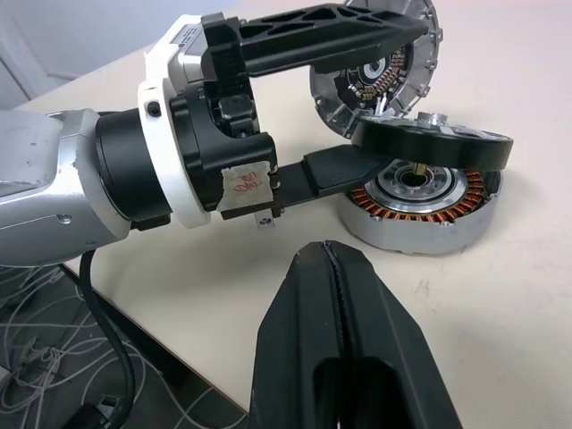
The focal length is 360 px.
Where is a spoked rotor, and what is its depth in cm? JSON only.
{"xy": [435, 147], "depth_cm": 15.2}
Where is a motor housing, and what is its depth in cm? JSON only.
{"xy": [421, 206], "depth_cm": 19.0}
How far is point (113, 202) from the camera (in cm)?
13.9
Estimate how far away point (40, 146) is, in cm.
13.3
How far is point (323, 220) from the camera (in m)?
0.23
